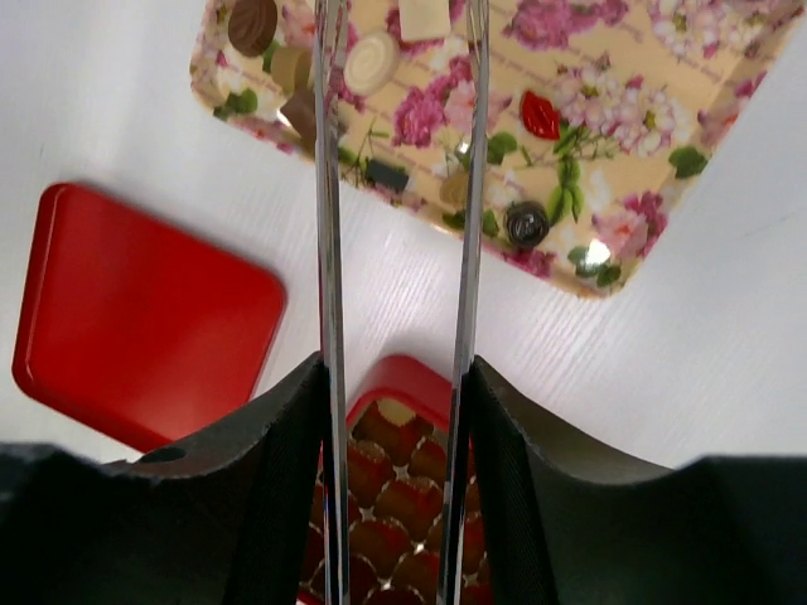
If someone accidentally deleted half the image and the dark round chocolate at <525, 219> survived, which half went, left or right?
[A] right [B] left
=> [B]
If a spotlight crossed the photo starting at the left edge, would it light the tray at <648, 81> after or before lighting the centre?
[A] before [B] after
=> [B]
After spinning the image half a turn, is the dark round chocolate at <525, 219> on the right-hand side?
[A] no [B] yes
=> [A]
